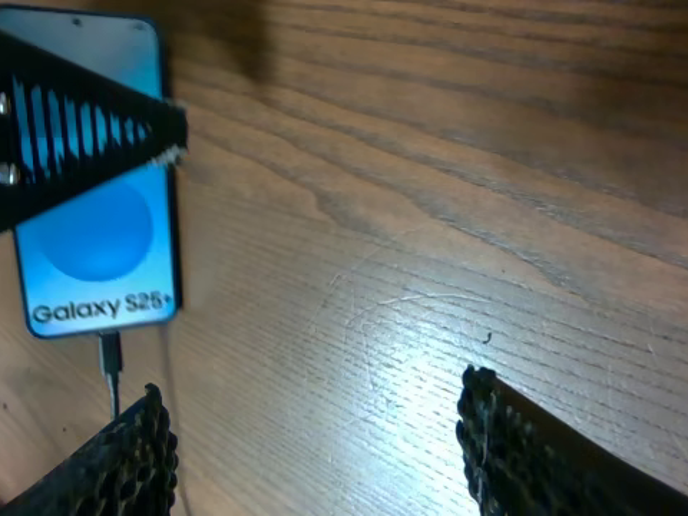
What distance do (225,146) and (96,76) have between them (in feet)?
0.257

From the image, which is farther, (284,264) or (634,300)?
(284,264)

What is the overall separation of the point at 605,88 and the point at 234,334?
0.621 ft

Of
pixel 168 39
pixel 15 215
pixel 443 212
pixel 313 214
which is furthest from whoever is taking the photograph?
pixel 168 39

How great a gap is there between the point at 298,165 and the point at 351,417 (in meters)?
0.117

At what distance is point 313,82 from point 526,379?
14.3cm

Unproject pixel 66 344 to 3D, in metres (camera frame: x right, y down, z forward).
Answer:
(-0.203, 0.064, 0.321)

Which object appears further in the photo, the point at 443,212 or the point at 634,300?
the point at 443,212

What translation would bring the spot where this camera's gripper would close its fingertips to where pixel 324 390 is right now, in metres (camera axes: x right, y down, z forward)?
(0.000, 0.028, 0.124)

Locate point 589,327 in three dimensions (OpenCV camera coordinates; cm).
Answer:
(8.2, 2.3, 16.3)

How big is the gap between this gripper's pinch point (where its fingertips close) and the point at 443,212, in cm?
10.9

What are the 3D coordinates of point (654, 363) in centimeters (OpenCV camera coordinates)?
(9.8, 3.3, 15.6)

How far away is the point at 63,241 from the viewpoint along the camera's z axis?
22.0 centimetres

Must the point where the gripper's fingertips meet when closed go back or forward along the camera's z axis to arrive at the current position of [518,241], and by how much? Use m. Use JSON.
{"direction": "forward", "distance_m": 0.074}

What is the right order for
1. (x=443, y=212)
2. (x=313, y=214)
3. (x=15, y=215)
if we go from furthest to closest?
(x=313, y=214), (x=443, y=212), (x=15, y=215)

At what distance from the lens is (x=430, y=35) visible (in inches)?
6.69

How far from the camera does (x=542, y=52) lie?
155 millimetres

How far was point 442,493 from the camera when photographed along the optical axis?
19.9 cm

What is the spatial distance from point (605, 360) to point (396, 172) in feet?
0.319

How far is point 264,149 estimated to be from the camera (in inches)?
8.34

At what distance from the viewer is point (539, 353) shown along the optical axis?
0.172m

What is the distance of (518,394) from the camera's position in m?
0.085

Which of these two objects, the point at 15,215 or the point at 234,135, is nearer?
the point at 15,215

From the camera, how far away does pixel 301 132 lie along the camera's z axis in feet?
0.660

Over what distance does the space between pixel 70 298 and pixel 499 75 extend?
0.723ft

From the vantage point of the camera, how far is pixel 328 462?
0.225 m

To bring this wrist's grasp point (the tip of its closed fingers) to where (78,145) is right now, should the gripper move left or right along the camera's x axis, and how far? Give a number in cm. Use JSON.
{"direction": "left", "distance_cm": 8.2}
